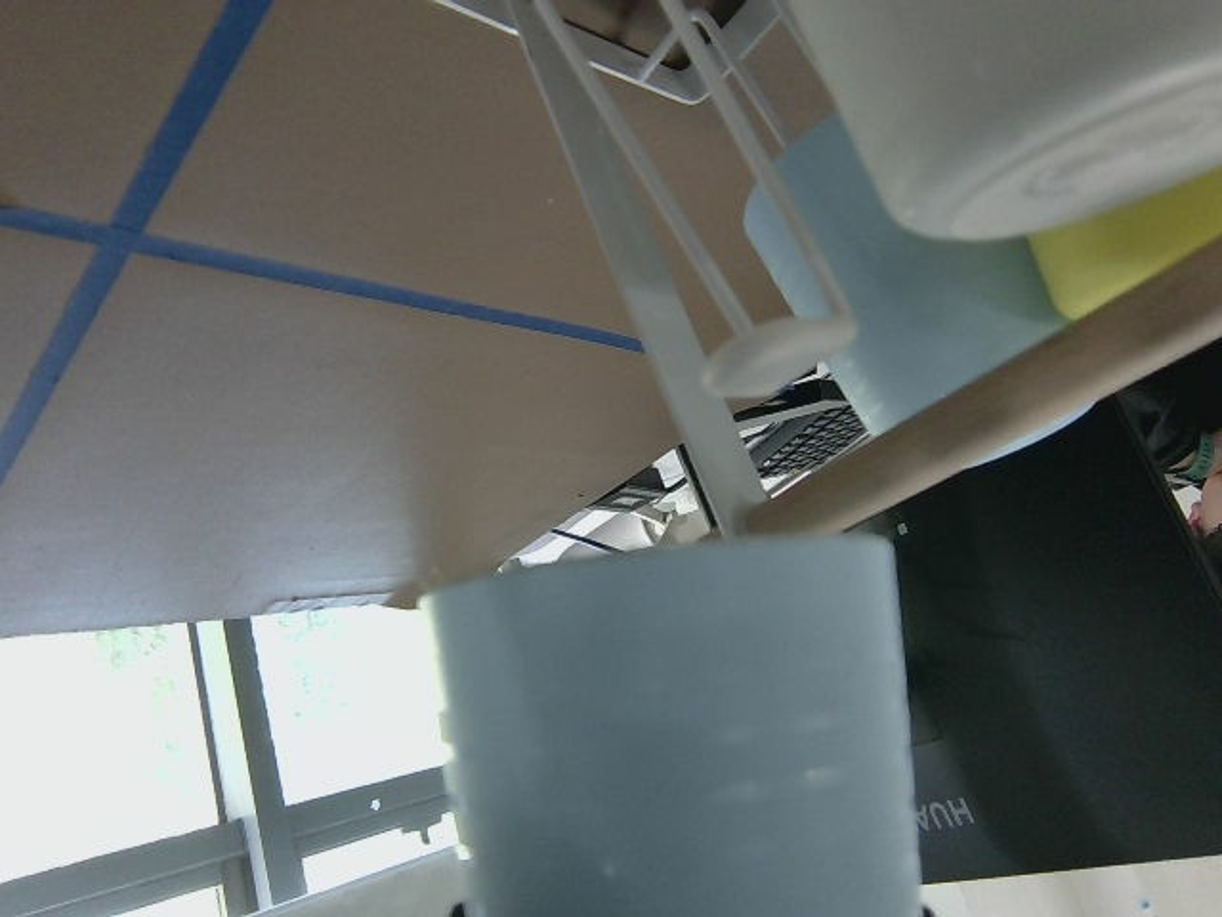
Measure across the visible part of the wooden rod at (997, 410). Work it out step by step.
Real size ≈ 1.2 cm
Endpoints: (980, 379), (1014, 439)
Size in the image = √((1014 - 980)² + (439 - 379)²) = 69 px
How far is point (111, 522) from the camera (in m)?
0.463
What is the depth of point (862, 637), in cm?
10.6
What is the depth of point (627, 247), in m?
0.223
